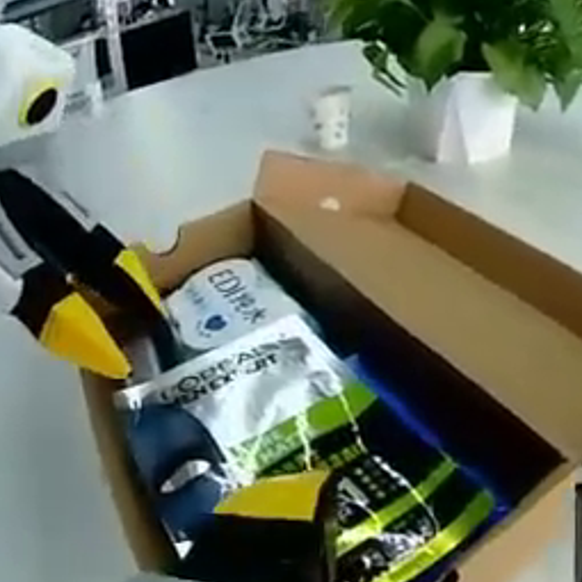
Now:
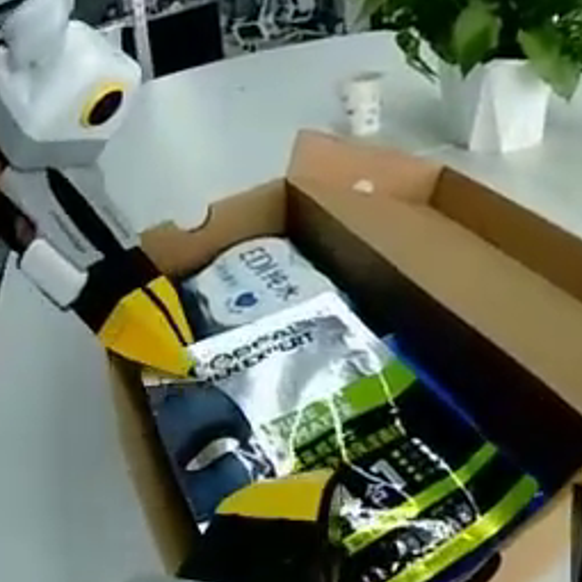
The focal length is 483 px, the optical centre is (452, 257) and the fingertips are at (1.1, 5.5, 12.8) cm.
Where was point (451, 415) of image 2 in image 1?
[410, 433]
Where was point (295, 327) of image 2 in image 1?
[259, 350]
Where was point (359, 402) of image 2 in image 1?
[322, 423]
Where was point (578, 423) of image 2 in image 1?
[534, 441]
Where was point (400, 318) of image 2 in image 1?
[362, 339]
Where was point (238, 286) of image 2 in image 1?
[208, 309]
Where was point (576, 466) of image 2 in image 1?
[534, 482]
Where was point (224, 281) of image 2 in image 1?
[195, 304]
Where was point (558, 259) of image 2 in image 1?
[522, 273]
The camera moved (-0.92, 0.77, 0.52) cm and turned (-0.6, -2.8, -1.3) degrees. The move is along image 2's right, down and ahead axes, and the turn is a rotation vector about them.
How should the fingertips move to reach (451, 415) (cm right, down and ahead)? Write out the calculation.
Match in image 1: (410, 433)
Lens distortion: too large to triangulate
Estimated depth ≈ 20.1 cm
Right of the camera ≈ -0.1 cm
Down from the camera ≈ 6.8 cm
Offset = (right, down, depth) - fingertips = (-0.1, 6.8, 20.1) - (1.1, 5.5, 12.8) = (-1.2, 1.3, 7.3) cm
Between the fingers? no
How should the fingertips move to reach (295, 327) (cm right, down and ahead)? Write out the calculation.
Match in image 1: (259, 350)
Lens distortion: too large to triangulate
Estimated depth ≈ 23.8 cm
Right of the camera ≈ -8.1 cm
Down from the camera ≈ 3.6 cm
Offset = (right, down, depth) - fingertips = (-8.1, 3.6, 23.8) - (1.1, 5.5, 12.8) = (-9.2, -1.9, 11.0) cm
Between the fingers? no
